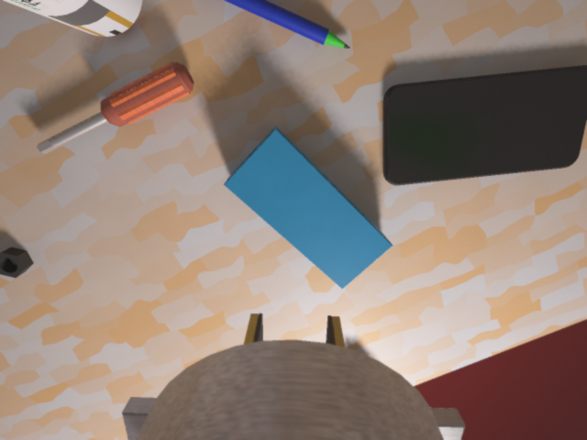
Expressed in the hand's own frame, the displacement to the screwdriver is 10.3 cm left, 9.3 cm up and 9.2 cm forward.
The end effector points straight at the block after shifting 0.7 cm right and 2.6 cm up.
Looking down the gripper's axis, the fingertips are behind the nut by 9.3 cm.
